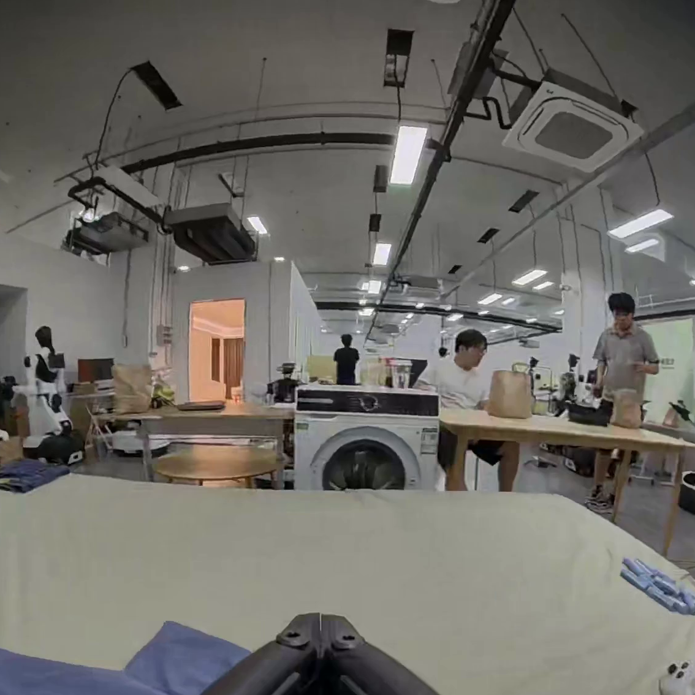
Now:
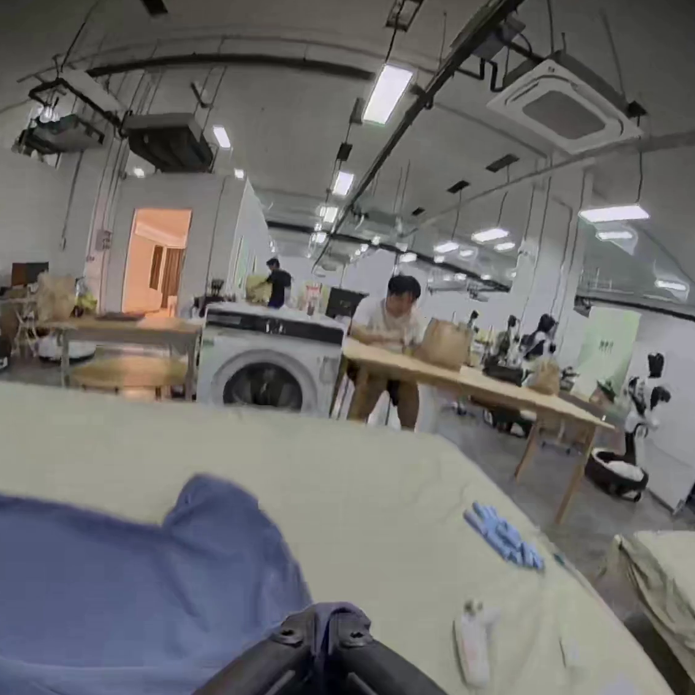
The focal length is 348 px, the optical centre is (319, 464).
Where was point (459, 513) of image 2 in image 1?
[616, 574]
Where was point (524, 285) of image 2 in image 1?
[574, 320]
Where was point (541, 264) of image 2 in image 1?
[586, 295]
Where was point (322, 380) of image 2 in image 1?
[423, 453]
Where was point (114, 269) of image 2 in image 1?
[177, 364]
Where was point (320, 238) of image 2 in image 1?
[367, 312]
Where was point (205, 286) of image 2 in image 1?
[274, 371]
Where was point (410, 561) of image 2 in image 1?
[600, 636]
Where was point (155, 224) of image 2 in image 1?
[210, 316]
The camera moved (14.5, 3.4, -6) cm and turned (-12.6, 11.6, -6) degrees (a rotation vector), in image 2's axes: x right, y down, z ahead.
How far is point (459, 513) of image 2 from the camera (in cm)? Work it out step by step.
In image 1: (616, 574)
Lens distortion: too large to triangulate
Estimated depth ≈ 68.8 cm
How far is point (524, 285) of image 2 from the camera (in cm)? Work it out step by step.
In image 1: (574, 320)
Lens distortion: too large to triangulate
Estimated depth ≈ 510.6 cm
